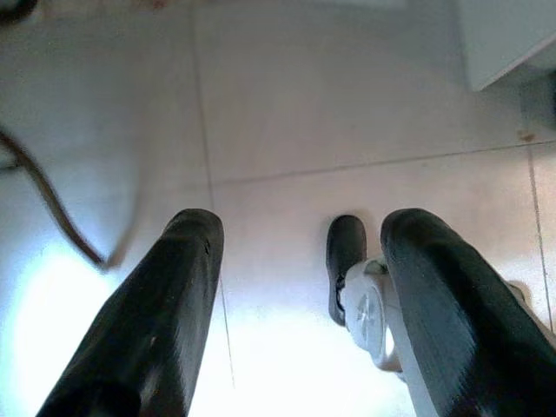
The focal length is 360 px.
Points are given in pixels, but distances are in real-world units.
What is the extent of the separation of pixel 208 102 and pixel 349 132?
261 mm

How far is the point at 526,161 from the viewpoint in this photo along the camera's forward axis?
2.040 ft

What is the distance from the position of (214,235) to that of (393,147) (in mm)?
589

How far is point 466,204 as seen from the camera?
0.63 m

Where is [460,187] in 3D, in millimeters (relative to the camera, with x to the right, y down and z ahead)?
(320, -33, 628)

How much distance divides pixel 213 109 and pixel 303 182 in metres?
0.21

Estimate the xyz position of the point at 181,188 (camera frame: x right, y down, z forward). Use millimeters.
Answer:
(-183, -31, 650)

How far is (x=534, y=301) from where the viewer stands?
62.6 cm

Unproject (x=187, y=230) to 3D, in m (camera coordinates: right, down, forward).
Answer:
(-0.022, 0.006, 0.084)

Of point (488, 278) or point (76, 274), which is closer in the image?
point (488, 278)

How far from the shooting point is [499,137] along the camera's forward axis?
0.62 m

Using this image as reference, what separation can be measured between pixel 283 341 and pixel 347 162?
1.133ft

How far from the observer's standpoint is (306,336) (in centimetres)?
64.3

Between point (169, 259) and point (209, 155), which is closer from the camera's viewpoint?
point (169, 259)

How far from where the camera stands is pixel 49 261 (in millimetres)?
660

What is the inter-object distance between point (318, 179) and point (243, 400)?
0.43 metres

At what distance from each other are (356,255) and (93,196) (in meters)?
0.49

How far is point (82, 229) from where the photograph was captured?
25.75 inches

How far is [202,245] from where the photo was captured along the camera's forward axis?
0.08m

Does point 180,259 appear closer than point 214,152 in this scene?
Yes

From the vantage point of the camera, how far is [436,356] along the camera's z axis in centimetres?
7.2
